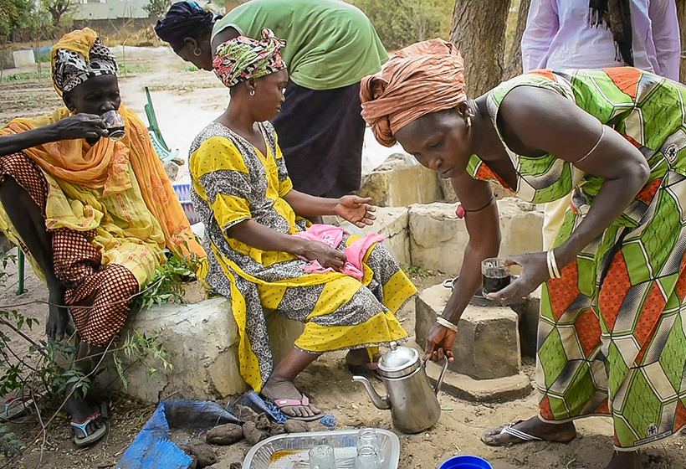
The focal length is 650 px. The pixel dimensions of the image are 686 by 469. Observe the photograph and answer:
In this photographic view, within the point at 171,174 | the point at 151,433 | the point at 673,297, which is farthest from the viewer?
the point at 171,174

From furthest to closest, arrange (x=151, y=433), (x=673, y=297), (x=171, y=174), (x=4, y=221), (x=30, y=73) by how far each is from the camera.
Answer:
1. (x=171, y=174)
2. (x=30, y=73)
3. (x=4, y=221)
4. (x=151, y=433)
5. (x=673, y=297)

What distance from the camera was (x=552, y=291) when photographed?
2342 mm

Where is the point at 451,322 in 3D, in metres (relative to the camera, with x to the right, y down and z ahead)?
(0.40, 0.33, 2.44)

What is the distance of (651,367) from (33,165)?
2710 mm

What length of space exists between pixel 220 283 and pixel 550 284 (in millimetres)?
1593

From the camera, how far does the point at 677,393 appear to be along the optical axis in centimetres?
209

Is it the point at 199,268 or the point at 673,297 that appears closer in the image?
the point at 673,297

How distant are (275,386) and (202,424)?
0.37 m

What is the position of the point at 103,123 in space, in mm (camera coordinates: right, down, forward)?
(-1101, -509, 3008)

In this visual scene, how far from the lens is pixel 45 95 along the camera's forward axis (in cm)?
533

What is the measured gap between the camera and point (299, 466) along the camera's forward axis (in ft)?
8.09

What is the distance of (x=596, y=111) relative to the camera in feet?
6.40

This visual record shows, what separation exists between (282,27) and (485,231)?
2178 mm

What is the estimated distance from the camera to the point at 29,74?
5.52 m

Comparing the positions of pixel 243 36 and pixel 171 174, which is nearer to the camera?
pixel 243 36

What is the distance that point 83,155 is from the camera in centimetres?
322

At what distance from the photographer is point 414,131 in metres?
1.88

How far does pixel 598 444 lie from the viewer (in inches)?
101

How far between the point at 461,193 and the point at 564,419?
3.13ft

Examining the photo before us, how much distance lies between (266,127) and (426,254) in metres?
1.94

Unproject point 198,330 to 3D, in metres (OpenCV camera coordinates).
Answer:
(-0.66, 0.44, 2.98)
